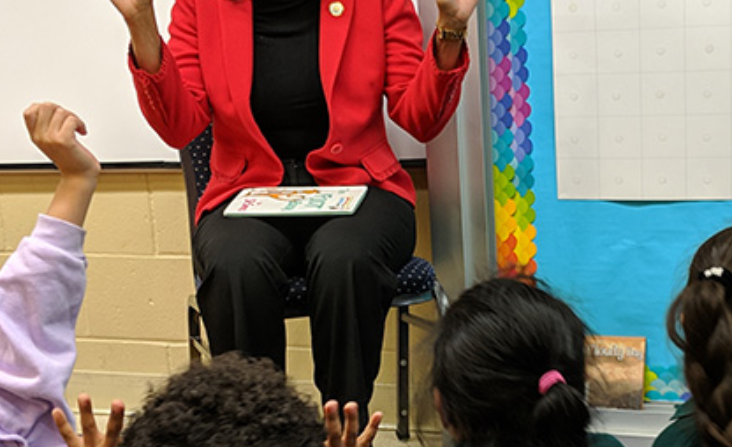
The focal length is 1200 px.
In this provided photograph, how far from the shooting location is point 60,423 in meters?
1.28

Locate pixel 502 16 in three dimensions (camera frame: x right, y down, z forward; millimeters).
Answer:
(315, -472, 2775)

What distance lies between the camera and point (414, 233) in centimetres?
261

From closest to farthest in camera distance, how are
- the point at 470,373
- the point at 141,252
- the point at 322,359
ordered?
the point at 470,373
the point at 322,359
the point at 141,252

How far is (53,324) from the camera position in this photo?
4.85 ft

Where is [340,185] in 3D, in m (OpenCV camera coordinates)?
(-0.05, -0.08, 2.68)

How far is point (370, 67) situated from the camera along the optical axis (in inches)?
106

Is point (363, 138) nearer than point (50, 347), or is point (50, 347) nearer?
point (50, 347)

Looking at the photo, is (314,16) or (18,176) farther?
(18,176)

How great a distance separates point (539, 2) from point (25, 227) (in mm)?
1661

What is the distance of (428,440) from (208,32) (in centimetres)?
113

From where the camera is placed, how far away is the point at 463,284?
286cm

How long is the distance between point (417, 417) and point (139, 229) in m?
0.94

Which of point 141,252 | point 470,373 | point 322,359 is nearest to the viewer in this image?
point 470,373

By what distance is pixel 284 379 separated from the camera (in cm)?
114

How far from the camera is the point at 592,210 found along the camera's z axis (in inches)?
108

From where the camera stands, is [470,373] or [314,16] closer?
[470,373]

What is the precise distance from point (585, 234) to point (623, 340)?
0.87 feet

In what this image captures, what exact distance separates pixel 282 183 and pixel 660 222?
85 cm

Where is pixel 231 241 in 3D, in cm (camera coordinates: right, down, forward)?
(-26, 4, 247)

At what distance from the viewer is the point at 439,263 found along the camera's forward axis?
2889mm

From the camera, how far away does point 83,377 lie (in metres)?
3.58

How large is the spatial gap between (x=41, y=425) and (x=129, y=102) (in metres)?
1.98
